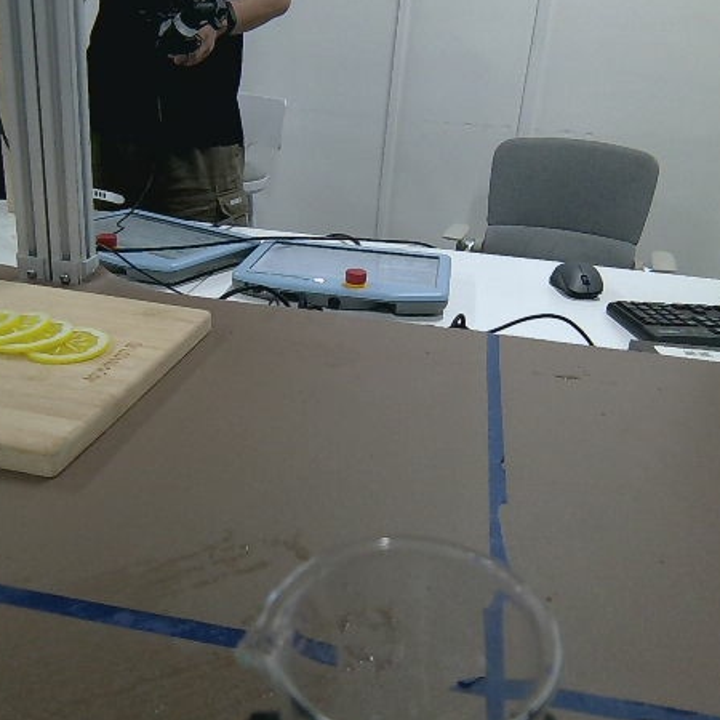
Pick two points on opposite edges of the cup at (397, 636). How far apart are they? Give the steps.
Physical size ≈ 13.1 cm
Edge pixels: (244, 636), (559, 636)
Size in pixels = 559 − 244 = 315 px
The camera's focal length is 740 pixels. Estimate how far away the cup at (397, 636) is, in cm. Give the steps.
Depth = focal length × physical size ÷ size in pixels = 740 × 13.1 ÷ 315 = 30.8 cm
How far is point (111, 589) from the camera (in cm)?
32.4
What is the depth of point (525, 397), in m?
0.54
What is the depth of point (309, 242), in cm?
117.9
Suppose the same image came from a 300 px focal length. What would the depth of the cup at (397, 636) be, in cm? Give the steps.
Depth = focal length × physical size ÷ size in pixels = 300 × 13.1 ÷ 315 = 12.5 cm
